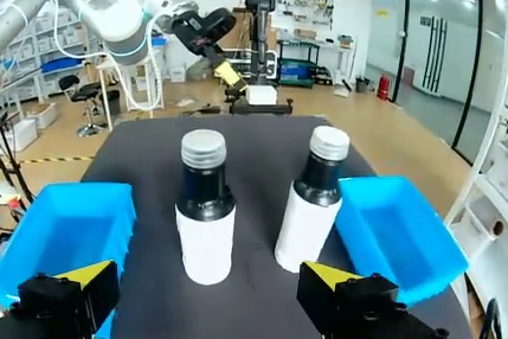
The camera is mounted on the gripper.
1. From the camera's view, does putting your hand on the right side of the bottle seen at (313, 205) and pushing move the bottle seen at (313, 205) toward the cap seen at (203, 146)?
Yes
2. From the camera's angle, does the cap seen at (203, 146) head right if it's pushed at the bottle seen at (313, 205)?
Yes
